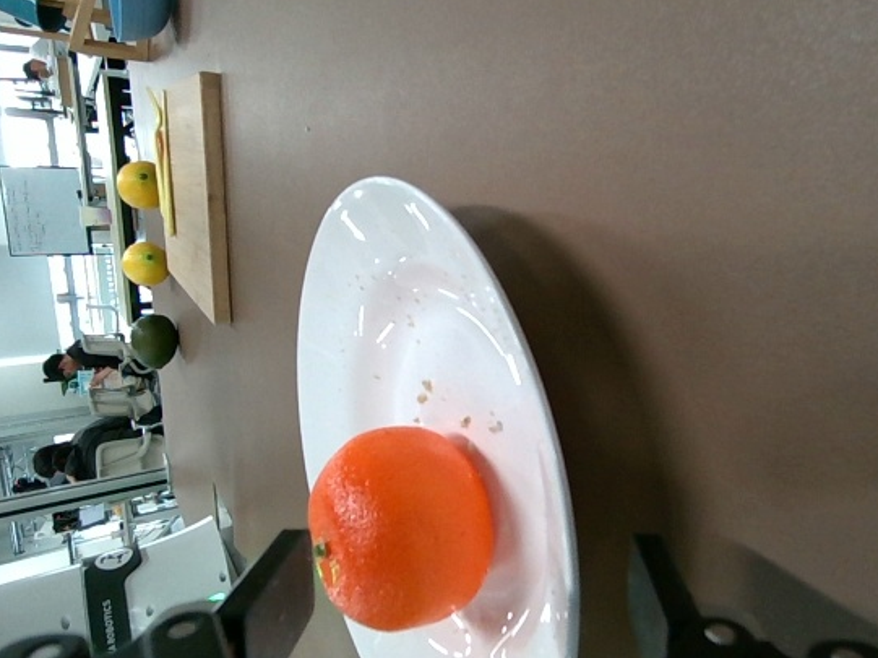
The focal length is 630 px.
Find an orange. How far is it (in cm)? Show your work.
Pixel: (400, 527)
Endpoints: (385, 428), (420, 625)
Size in the image = sqrt((420 - 385)^2 + (625 - 428)^2) = 200 px
Real size: about 6.9 cm
Distance = focal length * real size / size in the image = 630 * 6.9 / 200 = 21.7 cm
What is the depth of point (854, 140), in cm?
12.5
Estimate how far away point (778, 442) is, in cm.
14.5
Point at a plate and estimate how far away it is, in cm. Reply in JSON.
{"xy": [400, 324], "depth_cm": 27.6}
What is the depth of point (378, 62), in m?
0.298
